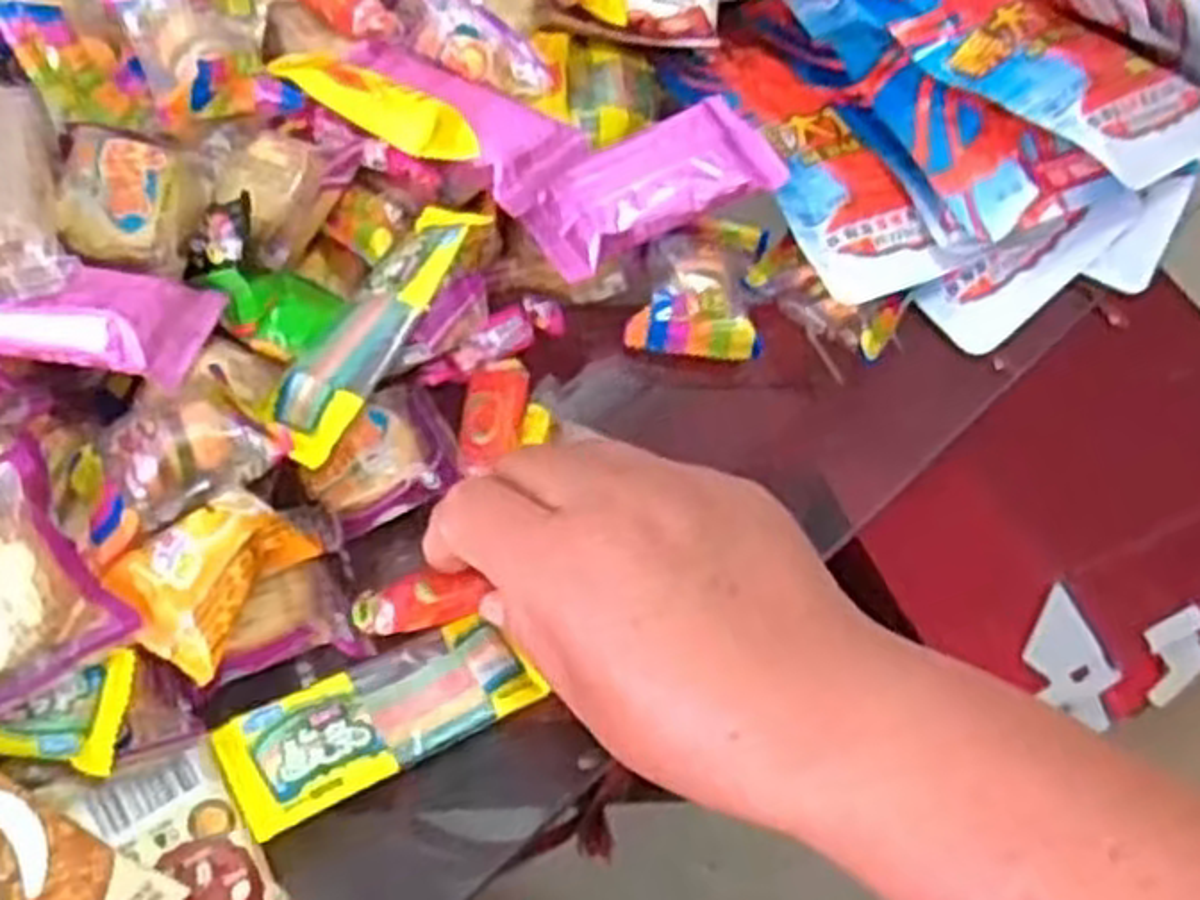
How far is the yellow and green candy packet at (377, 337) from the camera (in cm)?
38.7
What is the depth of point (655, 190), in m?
0.443
